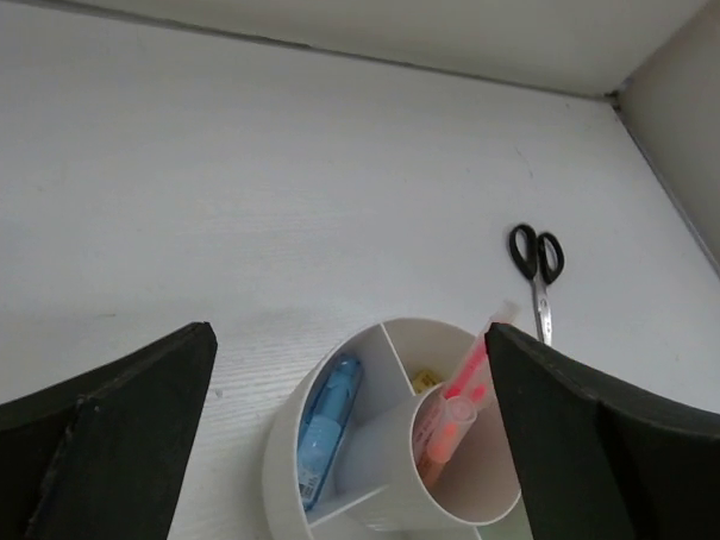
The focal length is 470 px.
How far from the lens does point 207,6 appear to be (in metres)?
0.443

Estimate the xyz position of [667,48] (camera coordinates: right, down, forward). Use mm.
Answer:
(456, -330, 685)

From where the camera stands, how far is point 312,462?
9.45 inches

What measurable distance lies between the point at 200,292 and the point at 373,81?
12.26 inches

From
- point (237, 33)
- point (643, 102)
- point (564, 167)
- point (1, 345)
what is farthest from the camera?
point (643, 102)

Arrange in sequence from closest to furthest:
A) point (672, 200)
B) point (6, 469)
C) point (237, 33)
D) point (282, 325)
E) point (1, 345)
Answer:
point (6, 469), point (1, 345), point (282, 325), point (237, 33), point (672, 200)

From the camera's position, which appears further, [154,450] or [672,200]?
[672,200]

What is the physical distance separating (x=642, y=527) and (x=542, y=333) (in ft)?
1.225

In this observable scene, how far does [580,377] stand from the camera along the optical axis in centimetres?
9.4

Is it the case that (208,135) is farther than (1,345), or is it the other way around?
(208,135)

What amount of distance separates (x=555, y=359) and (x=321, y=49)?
19.38 inches

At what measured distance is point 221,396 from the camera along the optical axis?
0.285 meters

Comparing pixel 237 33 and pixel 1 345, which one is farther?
pixel 237 33

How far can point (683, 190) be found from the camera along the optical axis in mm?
686

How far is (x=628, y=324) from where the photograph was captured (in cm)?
47.5

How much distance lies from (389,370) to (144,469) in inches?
5.89

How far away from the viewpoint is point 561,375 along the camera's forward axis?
95mm

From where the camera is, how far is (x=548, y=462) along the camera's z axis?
0.099 meters

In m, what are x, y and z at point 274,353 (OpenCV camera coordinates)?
(-0.057, 0.056, 0.311)

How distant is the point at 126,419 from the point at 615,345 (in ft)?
1.532

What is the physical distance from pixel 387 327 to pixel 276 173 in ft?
0.648

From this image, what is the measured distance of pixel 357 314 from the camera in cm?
35.2

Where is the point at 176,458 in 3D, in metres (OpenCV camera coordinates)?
(-0.047, 0.049, 0.119)
